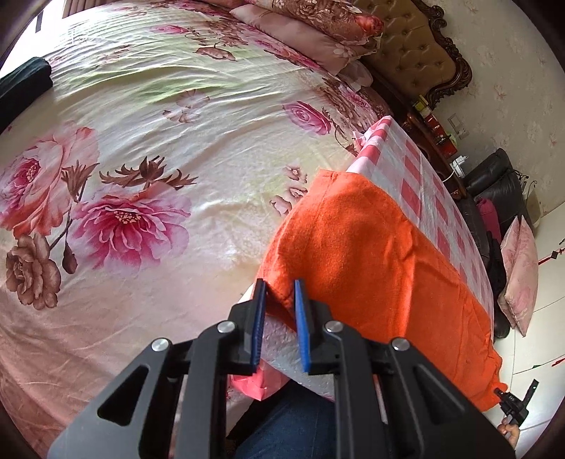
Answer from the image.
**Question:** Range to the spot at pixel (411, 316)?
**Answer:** 172 mm from the camera.

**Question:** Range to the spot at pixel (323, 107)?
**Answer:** 527 mm from the camera.

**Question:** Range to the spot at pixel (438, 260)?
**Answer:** 244 mm from the camera.

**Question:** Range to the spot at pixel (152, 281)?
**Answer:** 192 mm from the camera.

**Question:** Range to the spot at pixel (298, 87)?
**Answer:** 507 mm from the camera.

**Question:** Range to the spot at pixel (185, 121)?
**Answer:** 286 mm from the camera.

